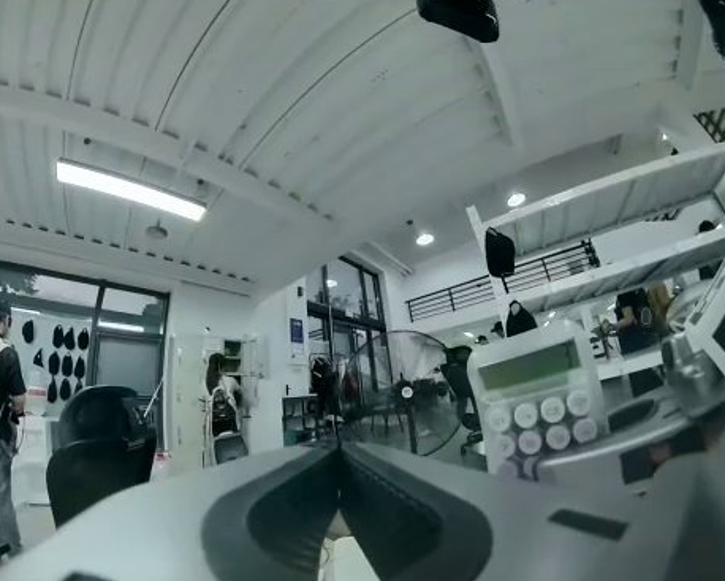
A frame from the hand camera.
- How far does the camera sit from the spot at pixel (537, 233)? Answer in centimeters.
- Estimated at 134.9 centimeters.
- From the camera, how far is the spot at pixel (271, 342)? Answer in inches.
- Maybe 140.4 inches.
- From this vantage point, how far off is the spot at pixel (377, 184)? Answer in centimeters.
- About 221.6 centimeters.
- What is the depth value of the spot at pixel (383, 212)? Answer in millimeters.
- Estimated at 2310 millimeters.
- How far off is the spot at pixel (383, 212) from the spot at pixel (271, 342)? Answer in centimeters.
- They're about 261.3 centimeters apart.
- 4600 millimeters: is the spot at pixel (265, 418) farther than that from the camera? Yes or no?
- no
